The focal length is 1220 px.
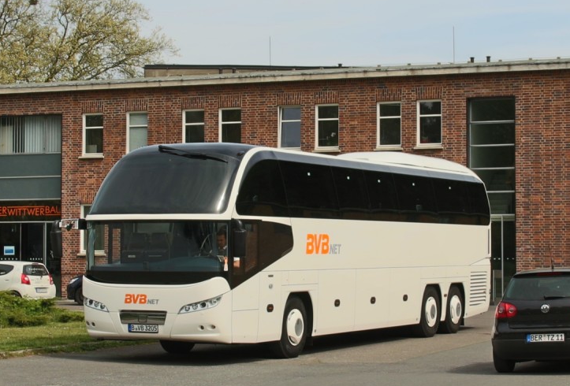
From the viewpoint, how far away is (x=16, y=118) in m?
47.7

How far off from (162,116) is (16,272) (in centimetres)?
925

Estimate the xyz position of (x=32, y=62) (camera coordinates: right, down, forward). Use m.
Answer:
(-13.80, -7.14, 66.34)

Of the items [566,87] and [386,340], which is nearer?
[386,340]

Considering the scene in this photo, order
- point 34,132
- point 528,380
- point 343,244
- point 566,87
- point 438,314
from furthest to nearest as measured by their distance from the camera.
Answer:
point 34,132 > point 566,87 > point 438,314 > point 343,244 > point 528,380

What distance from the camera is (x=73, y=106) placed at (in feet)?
153

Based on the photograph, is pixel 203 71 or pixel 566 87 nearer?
pixel 566 87

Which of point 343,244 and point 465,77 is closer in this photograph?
point 343,244

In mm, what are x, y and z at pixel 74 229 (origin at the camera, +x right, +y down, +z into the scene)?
(-7789, 1357, 44992)

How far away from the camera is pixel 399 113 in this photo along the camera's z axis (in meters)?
42.6

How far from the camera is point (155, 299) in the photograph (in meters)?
19.4

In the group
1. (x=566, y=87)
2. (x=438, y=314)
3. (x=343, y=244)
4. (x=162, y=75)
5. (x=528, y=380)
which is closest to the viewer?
(x=528, y=380)

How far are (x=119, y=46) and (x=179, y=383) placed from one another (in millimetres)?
53414

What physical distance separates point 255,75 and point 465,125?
25.8 feet

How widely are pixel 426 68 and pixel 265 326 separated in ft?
75.5

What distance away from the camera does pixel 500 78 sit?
41010mm

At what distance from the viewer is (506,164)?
41155mm

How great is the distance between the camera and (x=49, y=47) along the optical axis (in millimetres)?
67644

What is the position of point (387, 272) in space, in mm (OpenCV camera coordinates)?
(2063, 1594, 24575)

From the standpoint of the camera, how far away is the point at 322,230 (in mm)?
22150

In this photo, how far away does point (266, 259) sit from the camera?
2030 cm

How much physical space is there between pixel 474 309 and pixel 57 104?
23.3m

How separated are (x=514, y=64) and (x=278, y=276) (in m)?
21.9
